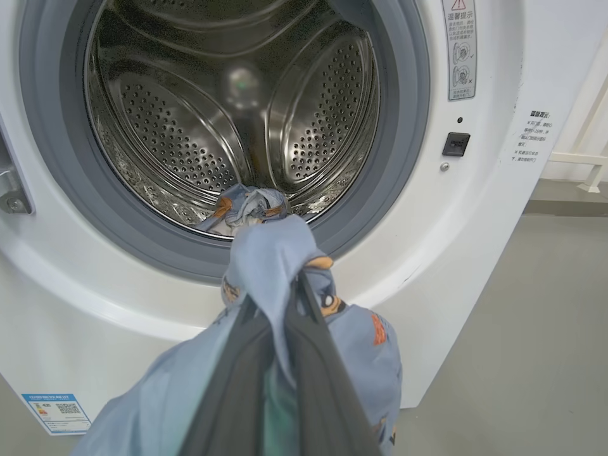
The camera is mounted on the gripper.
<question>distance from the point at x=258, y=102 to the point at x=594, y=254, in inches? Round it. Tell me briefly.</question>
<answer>A string stretched from the point at x=258, y=102 to the point at x=594, y=254 would measure 46 in.</answer>
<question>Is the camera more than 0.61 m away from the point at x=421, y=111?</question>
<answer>no</answer>
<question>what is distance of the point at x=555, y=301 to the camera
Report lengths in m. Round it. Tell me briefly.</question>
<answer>From the viewpoint of this photo, the point at x=555, y=301 is 0.82 m away.</answer>
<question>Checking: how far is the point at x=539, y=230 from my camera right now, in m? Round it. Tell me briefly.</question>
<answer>Looking through the camera, the point at x=539, y=230 is about 1.13 m away.</answer>
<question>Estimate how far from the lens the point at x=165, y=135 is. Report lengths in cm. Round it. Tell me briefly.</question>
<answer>In this image, the depth of the point at x=165, y=135 is roughly 60 cm.</answer>
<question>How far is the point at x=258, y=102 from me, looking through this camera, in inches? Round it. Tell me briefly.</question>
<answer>The range from the camera to the point at x=258, y=102 is 23 in.</answer>
